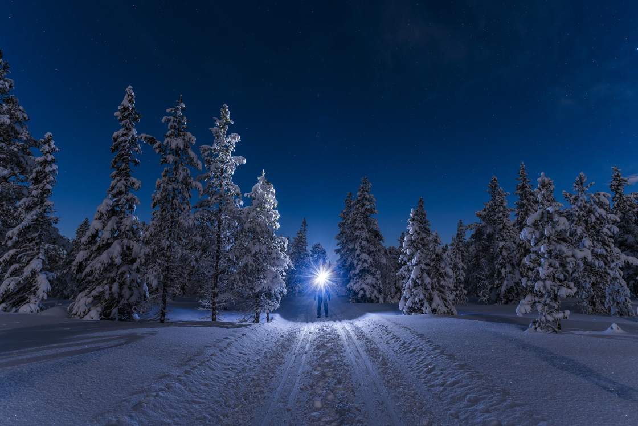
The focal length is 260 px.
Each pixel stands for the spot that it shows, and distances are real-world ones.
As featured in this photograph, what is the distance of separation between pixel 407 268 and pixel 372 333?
32.5 feet

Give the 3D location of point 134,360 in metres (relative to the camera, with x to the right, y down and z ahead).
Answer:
(-5.13, 4.10, 7.23)

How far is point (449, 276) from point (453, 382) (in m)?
21.3

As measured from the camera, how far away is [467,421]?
5.03 meters

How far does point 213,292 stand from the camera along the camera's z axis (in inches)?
686

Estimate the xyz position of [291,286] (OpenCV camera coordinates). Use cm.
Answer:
(-586, 1591, 5634)

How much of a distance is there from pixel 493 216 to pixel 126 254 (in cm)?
3667

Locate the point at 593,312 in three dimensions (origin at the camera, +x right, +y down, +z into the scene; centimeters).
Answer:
(2382, 859, 2256)

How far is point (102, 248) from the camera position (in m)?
16.4

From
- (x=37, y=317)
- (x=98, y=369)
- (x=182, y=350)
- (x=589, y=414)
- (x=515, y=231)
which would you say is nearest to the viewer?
(x=589, y=414)

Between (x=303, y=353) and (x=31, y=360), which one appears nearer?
(x=31, y=360)

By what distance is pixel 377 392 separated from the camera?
652cm

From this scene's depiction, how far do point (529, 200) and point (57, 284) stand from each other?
61.6 m

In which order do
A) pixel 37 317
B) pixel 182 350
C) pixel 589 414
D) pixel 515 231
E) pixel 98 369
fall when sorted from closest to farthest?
pixel 589 414
pixel 98 369
pixel 182 350
pixel 37 317
pixel 515 231

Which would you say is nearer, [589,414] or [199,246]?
[589,414]

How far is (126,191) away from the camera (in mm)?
17125

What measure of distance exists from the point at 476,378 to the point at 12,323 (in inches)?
763

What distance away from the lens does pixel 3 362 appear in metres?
6.35

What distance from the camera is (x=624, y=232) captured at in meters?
28.0

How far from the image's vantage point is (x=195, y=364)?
756 centimetres

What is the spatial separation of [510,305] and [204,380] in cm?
3071

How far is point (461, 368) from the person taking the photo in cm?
707

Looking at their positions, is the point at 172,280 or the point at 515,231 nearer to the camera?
the point at 172,280
